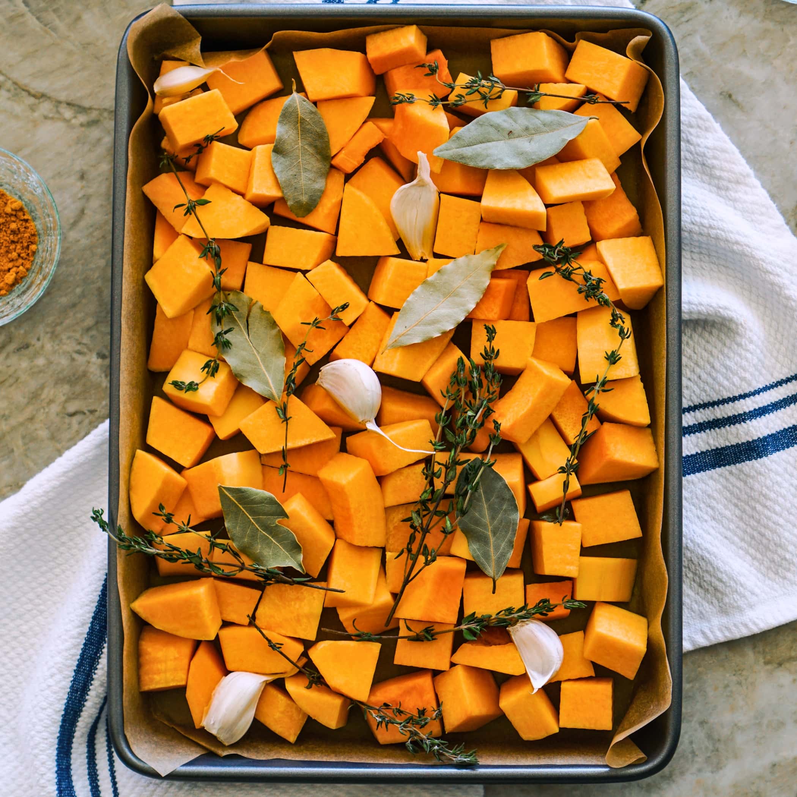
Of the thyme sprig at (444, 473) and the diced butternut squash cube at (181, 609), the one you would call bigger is the thyme sprig.
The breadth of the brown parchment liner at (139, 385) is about 239 mm.
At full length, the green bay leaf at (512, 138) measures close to 65 mm.
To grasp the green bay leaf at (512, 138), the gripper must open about 25 mm.
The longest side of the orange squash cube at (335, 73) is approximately 34 mm.
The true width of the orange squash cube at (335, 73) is 22 mm.
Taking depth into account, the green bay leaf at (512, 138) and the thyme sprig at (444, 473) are 144 mm apart.
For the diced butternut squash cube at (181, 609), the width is 23 mm.
